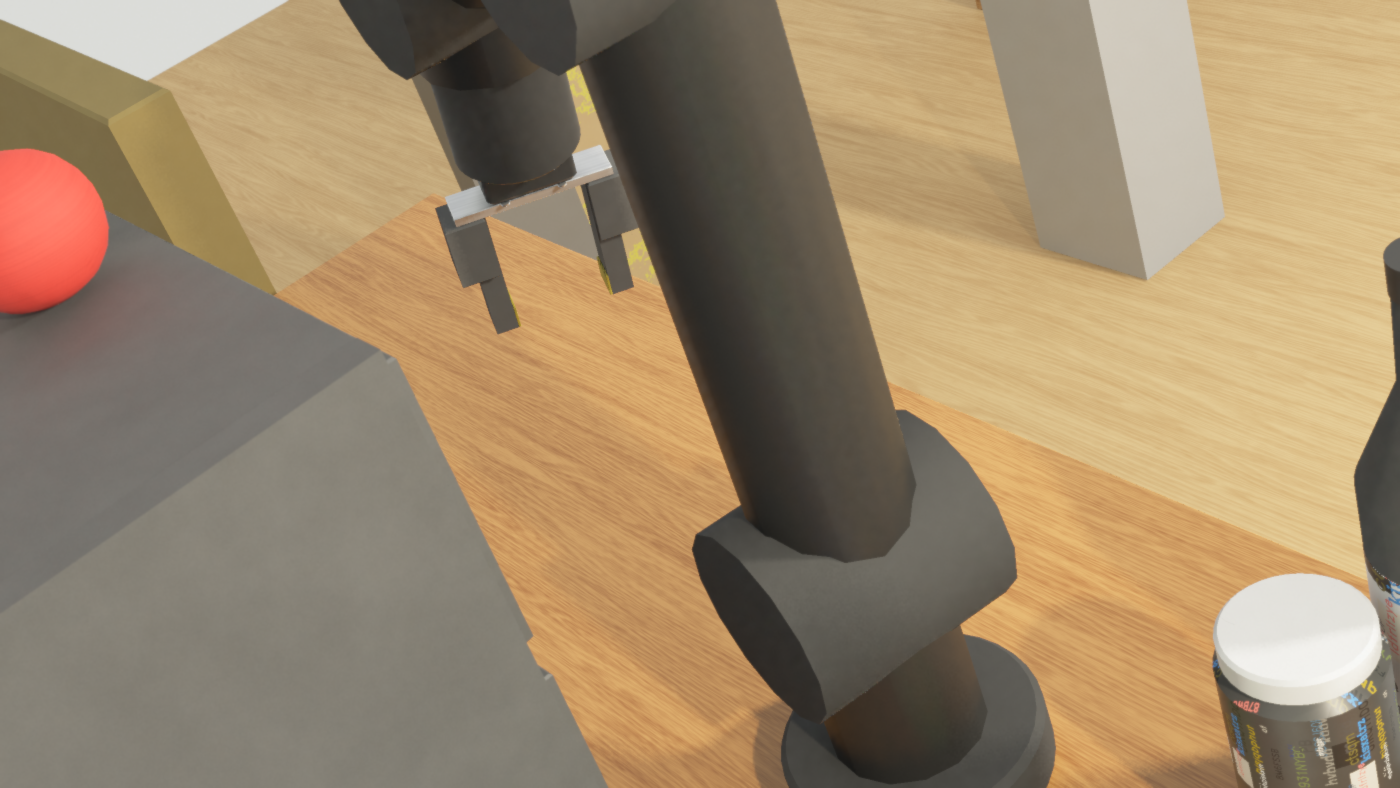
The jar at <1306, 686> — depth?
about 0.77m
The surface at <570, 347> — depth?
about 1.47m
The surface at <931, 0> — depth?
about 3.77m
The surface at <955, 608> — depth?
about 0.89m
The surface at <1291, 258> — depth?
about 2.68m
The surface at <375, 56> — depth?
about 4.51m
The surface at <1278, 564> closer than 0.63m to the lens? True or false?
false
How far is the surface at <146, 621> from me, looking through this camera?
about 0.55m
